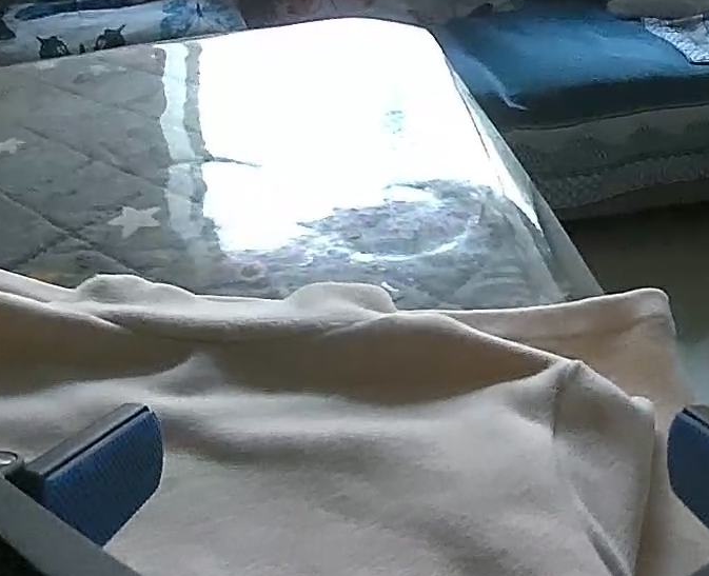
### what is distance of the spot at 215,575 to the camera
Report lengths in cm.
roughly 17.6cm

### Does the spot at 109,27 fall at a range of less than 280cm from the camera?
yes

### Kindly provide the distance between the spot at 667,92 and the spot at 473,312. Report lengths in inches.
roughly 50.7in

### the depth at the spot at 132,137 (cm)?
roughly 41.8cm

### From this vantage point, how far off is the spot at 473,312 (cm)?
roughly 24.9cm

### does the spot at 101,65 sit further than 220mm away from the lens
yes

